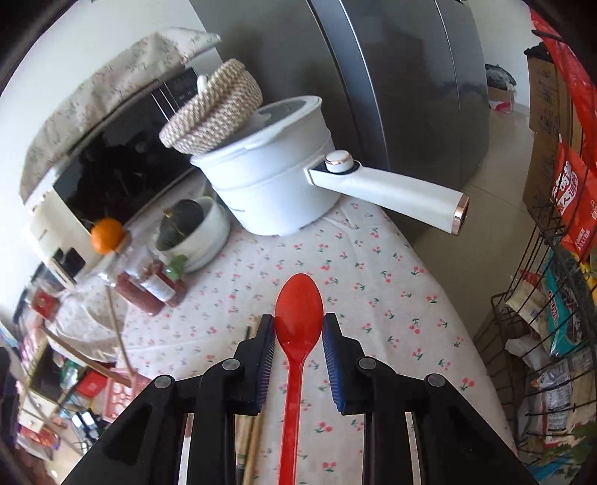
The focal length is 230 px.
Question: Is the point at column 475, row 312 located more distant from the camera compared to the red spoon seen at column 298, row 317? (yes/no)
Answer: Yes.

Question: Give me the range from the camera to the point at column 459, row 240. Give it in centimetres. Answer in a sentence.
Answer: The point at column 459, row 240 appears at a camera distance of 59.1 cm.

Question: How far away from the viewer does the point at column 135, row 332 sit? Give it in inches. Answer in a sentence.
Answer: The point at column 135, row 332 is at a depth of 14.7 in.

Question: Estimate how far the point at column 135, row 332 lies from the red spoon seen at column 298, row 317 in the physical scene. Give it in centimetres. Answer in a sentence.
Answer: From the red spoon seen at column 298, row 317 to the point at column 135, row 332 it is 44.0 cm.

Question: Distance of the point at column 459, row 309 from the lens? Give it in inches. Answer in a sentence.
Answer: Along the camera's viewing axis, the point at column 459, row 309 is 19.0 in out.

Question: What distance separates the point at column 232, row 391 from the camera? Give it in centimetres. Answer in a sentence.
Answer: The depth of the point at column 232, row 391 is 6.9 cm.

